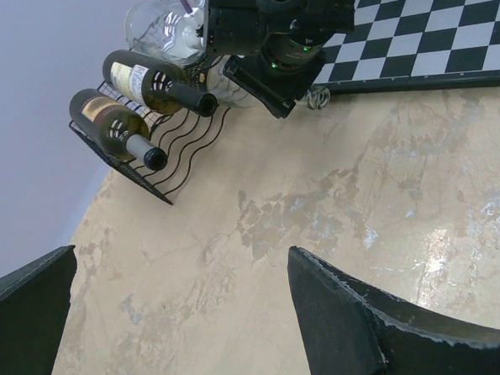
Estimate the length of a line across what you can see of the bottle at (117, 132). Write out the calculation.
Physical size ≈ 7.0 cm
Endpoints: (105, 152), (132, 111)
Apparent size = √((132 − 105)² + (152 − 111)²) = 49 px
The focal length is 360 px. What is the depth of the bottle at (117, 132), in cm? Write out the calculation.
Distance = focal length × physical size ÷ apparent size = 360 × 7.0 ÷ 49 = 51.4 cm
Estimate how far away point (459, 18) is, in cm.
44.0
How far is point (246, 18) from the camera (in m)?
0.317
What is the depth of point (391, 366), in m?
0.071
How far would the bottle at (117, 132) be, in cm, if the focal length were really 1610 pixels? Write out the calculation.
Distance = focal length × physical size ÷ apparent size = 1610 × 7.0 ÷ 49 = 230.0 cm
